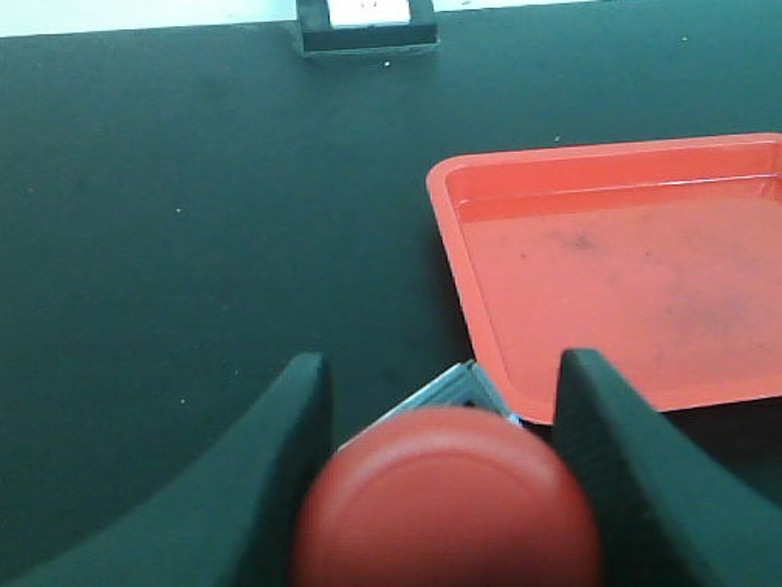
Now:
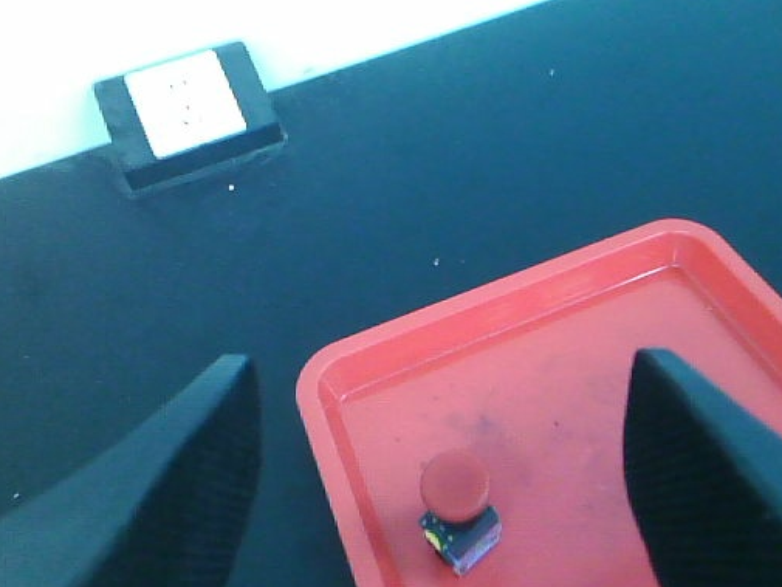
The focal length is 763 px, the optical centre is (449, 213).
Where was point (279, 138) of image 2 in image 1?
[433, 40]
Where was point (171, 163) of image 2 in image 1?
[341, 35]
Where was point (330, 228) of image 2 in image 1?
[468, 103]
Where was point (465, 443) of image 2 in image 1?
[564, 250]
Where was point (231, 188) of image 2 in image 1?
[387, 64]
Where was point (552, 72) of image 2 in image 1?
[684, 38]
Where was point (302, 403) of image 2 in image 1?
[431, 184]
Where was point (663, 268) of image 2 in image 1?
[767, 176]
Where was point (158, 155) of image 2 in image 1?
[334, 25]
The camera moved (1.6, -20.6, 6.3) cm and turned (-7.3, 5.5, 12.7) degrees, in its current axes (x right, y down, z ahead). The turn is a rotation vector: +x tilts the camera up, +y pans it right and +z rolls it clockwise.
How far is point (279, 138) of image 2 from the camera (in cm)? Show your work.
In image 1: (433, 40)
Lens distortion: small
Corrected for the turn = (433, 40) rotated by (7.3, -5.5, -12.7) degrees = (307, -51)
Shift in y = -51 − 138 = -189 px
Pixels from centre = -51 − 213 = -264 px
Depth = (focal length × move down − pixels from centre × move ahead) ÷ shift = (763 × (-20.6) − (-264) × 6.3) ÷ (-189) = (-15717.8 − (-1663.2)) ÷ (-189) = -14054.6 ÷ (-189) = 74.4 cm
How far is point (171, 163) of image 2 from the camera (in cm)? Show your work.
In image 1: (341, 35)
Lens distortion: small
Corrected for the turn = (341, 35) rotated by (7.3, -5.5, -12.7) degrees = (210, -37)
Shift in y = -37 − 163 = -200 px
Pixels from centre = -37 − 213 = -250 px
Depth = (focal length × move down − pixels from centre × move ahead) ÷ shift = (763 × (-20.6) − (-250) × 6.3) ÷ (-200) = (-15717.8 − (-1575)) ÷ (-200) = -14142.8 ÷ (-200) = 70.7 cm
